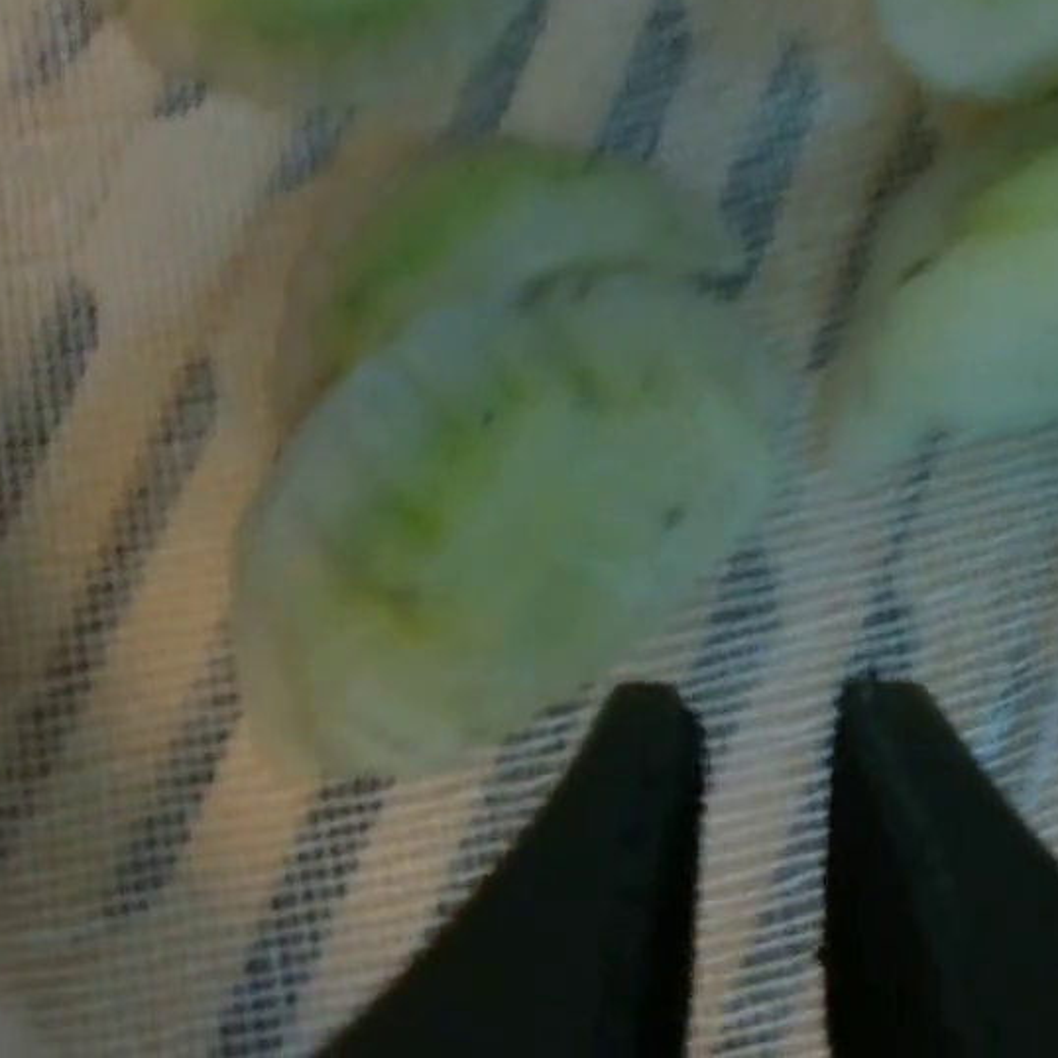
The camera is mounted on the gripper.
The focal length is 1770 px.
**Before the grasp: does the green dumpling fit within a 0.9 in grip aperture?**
no

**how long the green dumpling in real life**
2.2 in

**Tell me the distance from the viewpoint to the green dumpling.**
6.0 in

